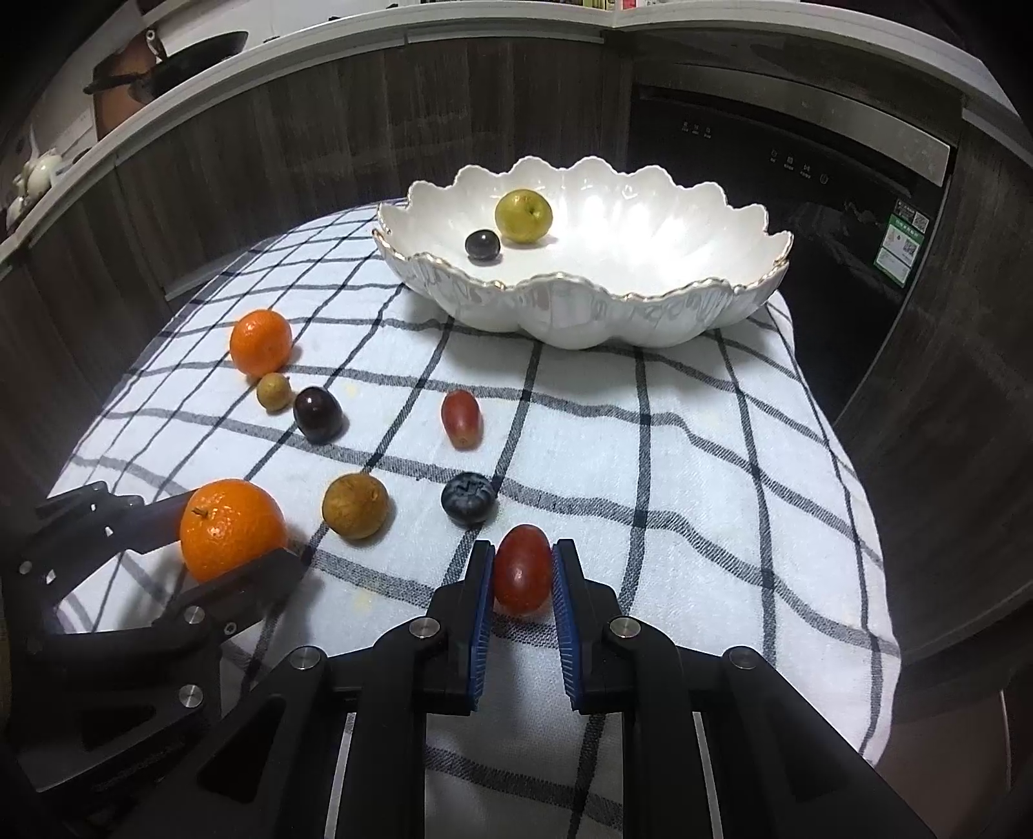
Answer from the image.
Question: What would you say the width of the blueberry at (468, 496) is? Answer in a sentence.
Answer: The blueberry at (468, 496) is approximately 2.0 centimeters in width.

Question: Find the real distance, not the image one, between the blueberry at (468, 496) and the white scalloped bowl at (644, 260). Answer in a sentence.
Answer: The blueberry at (468, 496) and the white scalloped bowl at (644, 260) are 25.5 centimeters apart.

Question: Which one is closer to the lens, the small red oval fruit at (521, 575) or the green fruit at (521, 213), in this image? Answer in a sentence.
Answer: In the depth comparison of the small red oval fruit at (521, 575) and the green fruit at (521, 213), the closer one is the small red oval fruit.

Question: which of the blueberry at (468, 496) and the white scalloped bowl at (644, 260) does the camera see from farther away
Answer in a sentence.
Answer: Of the blueberry at (468, 496) and the white scalloped bowl at (644, 260), the camera is farther from the white scalloped bowl.

